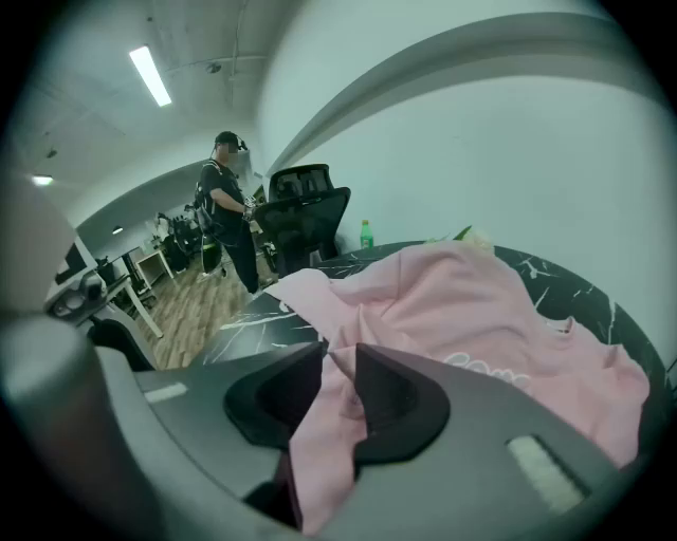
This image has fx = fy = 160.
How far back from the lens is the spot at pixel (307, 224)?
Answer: 84.3 centimetres
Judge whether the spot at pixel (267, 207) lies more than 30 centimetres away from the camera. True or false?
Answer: true
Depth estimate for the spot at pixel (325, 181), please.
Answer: 75.7 centimetres
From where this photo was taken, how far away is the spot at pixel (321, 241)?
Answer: 101.4 centimetres
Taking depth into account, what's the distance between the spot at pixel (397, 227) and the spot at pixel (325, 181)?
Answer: 49.6 centimetres
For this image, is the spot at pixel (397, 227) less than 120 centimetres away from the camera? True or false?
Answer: true
